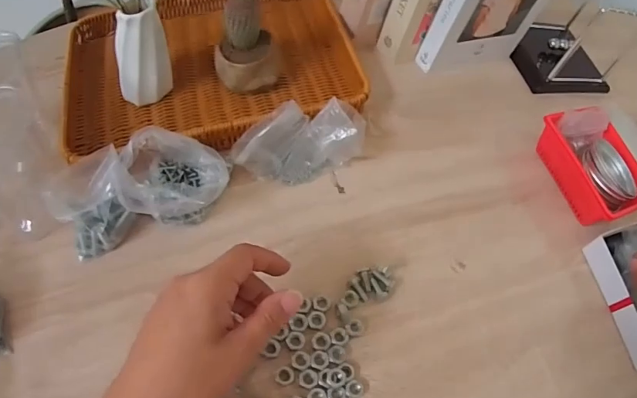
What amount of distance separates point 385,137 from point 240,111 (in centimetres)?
17.2

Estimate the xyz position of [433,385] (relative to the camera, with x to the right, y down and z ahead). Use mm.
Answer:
(104, 173, 410)

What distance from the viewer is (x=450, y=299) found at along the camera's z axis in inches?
18.17

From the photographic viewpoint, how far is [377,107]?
0.567 m

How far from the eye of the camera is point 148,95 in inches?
19.96

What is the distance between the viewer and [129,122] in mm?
511

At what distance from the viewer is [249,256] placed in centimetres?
32.7

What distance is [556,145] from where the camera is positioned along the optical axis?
0.530 metres

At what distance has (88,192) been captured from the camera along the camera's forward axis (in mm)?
411

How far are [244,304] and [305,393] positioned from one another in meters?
0.101

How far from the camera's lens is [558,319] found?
1.512 ft

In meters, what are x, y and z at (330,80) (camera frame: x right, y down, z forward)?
(0.010, -0.149, 0.587)

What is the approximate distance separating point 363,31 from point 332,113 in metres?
0.185

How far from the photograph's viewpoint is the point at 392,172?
538 millimetres

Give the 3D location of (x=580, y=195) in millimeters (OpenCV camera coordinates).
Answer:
(314, -13, 514)
